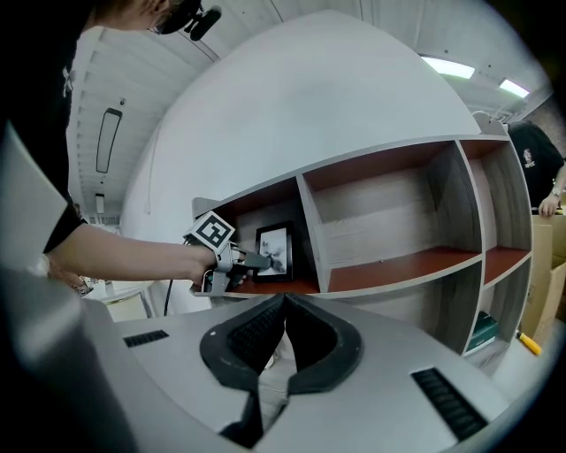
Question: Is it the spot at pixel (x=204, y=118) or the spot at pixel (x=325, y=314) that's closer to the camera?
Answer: the spot at pixel (x=325, y=314)

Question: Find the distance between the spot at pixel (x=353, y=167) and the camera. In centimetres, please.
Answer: 21.9 centimeters

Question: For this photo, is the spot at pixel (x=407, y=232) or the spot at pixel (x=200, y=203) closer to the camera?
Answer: the spot at pixel (x=407, y=232)

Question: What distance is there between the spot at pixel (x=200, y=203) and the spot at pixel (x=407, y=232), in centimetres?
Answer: 55.5 centimeters

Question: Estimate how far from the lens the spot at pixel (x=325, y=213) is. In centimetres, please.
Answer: 32.5 centimeters

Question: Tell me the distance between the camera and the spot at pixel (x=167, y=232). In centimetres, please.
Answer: 67.9 centimeters

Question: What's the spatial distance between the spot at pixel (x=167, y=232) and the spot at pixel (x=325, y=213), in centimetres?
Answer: 91.2 centimeters

